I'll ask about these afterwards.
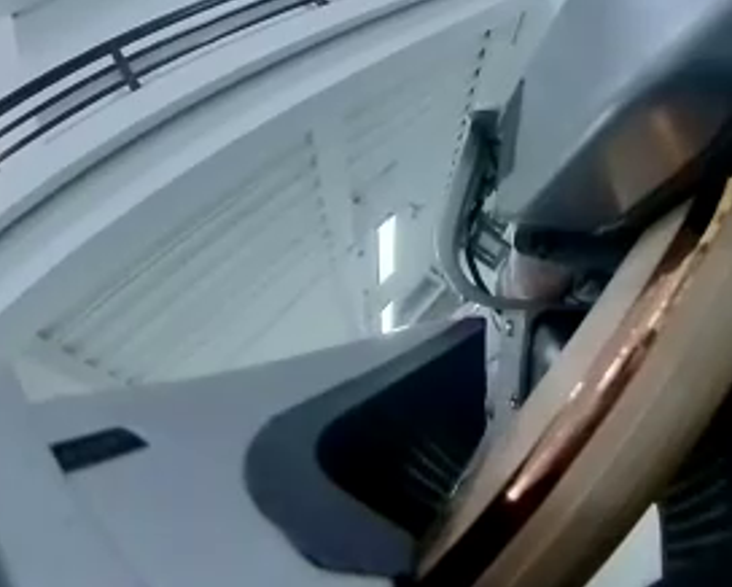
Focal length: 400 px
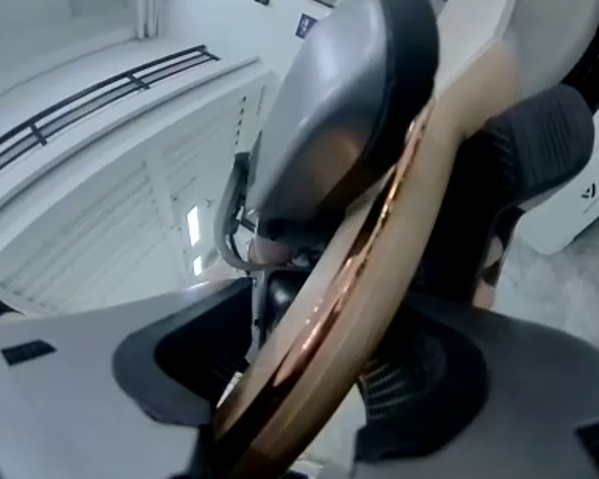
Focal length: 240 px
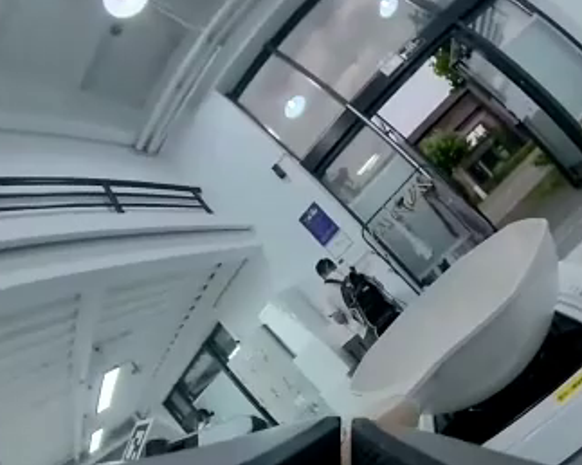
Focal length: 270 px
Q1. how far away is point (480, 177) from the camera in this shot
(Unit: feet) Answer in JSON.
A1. {"estimate_ft": 10.5}

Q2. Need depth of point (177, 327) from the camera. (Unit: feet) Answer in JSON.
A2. {"estimate_ft": 13.8}

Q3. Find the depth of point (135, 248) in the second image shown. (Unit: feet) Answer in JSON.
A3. {"estimate_ft": 9.9}

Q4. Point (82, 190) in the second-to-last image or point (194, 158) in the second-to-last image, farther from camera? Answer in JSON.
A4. {"estimate": "point (194, 158) in the second-to-last image"}

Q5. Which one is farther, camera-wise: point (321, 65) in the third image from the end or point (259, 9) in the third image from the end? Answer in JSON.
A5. {"estimate": "point (259, 9) in the third image from the end"}

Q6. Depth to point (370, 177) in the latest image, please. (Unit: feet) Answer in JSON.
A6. {"estimate_ft": 10.3}

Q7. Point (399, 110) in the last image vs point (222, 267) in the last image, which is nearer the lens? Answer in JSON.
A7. {"estimate": "point (399, 110) in the last image"}

